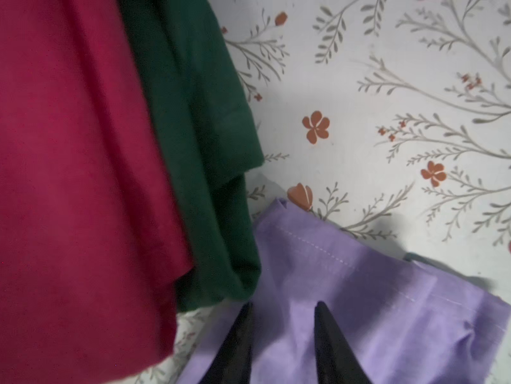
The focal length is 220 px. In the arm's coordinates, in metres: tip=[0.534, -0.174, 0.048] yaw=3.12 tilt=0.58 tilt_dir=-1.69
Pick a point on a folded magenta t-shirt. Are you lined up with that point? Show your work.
Folded magenta t-shirt: pixel (60, 167)
Going straight down, the gripper lands at: (279, 301)
Gap right in the image ~ -0.058 m
Gap up in the image ~ 0.052 m
Image right, in the arm's axes = (cos(yaw), sin(yaw)) = (cos(3.12), sin(3.12)) = (-1.000, 0.022)
Image up, in the arm's axes = (-sin(yaw), cos(yaw)) = (-0.022, -1.000)
Move = gap right * image right + gap up * image up = -0.058 * (-1.000, 0.022) + 0.052 * (-0.022, -1.000) = (0.057, -0.053) m
Target = tip + move = (0.534, -0.174) + (0.057, -0.053) = (0.591, -0.227) m
Length of the move = sqrt(0.057**2 + (-0.053)**2) = 0.078 m
Lined up (within 0.02 m)? 0.078 >= 0.02, so no
